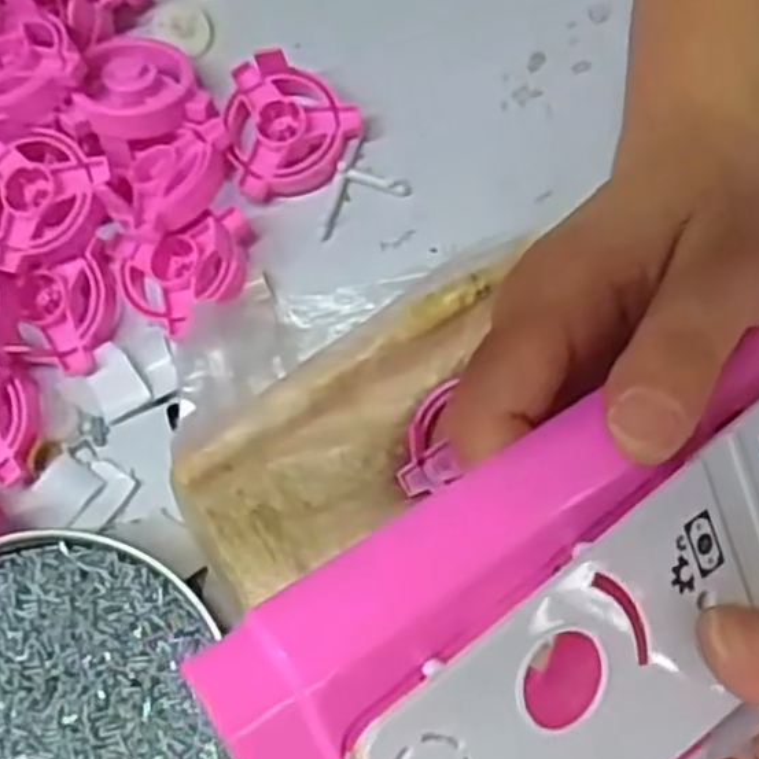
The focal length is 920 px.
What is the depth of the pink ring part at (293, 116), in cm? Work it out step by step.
Edge pixels: (276, 49), (276, 200)
Actual size ≈ 6.0 cm
Size in the image = 200 - 49 = 151 px
Depth = focal length · actual size / size in the image = 920 · 6.0 / 151 = 36.6 cm
